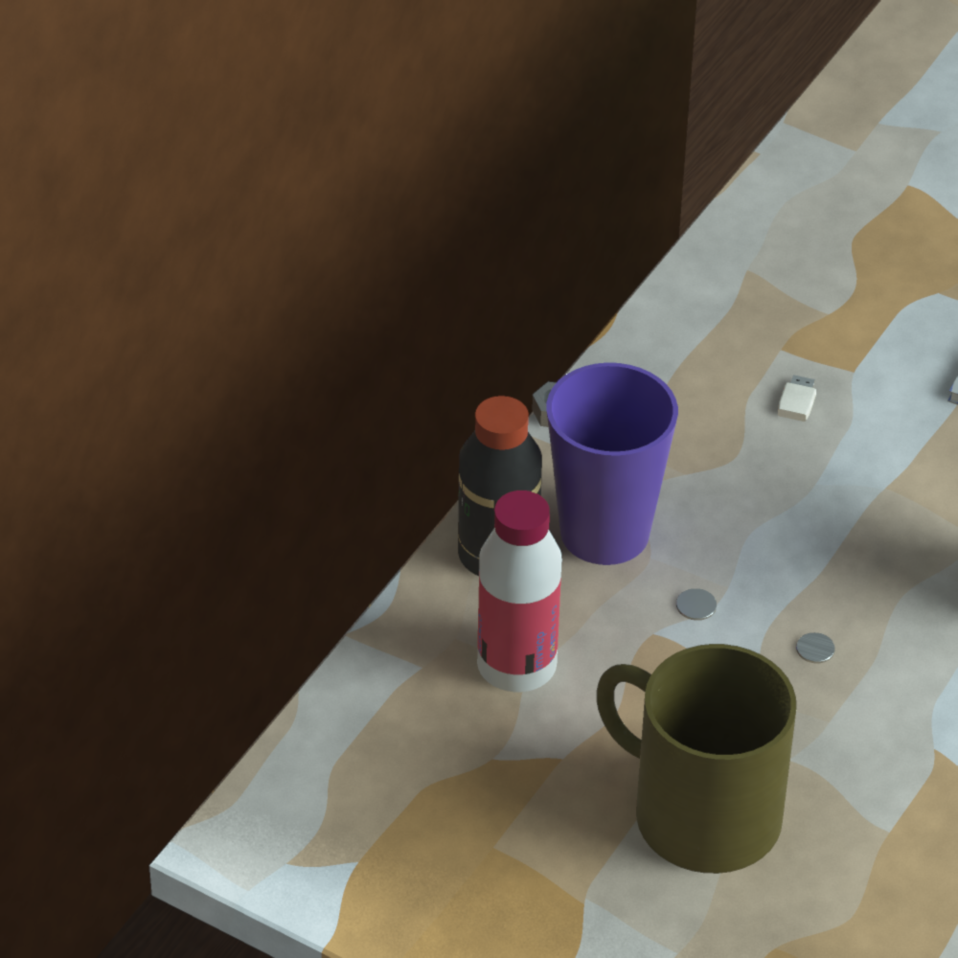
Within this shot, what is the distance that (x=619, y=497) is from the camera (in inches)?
79.44

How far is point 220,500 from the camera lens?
8.348 ft

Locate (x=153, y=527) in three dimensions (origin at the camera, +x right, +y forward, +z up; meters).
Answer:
(-0.228, 2.463, -0.034)

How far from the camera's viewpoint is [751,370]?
2.185m

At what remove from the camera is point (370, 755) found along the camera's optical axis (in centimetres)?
196.5

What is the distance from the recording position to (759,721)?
1.924 m

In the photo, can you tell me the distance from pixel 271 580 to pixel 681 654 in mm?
834

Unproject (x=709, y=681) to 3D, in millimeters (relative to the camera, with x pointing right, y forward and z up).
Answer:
(125, 1915, -110)

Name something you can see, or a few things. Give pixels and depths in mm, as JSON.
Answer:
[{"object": "mug", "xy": [697, 787], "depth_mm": 1861}, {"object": "bottle", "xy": [519, 596], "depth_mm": 1941}]

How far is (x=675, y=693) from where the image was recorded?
6.275ft

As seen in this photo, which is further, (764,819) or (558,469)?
(558,469)

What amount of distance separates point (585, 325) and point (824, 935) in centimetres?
124.9

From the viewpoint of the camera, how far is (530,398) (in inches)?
118.88

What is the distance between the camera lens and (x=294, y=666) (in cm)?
278.9

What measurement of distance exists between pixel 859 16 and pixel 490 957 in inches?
70.61

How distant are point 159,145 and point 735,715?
58.2 centimetres

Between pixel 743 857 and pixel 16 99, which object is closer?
pixel 743 857
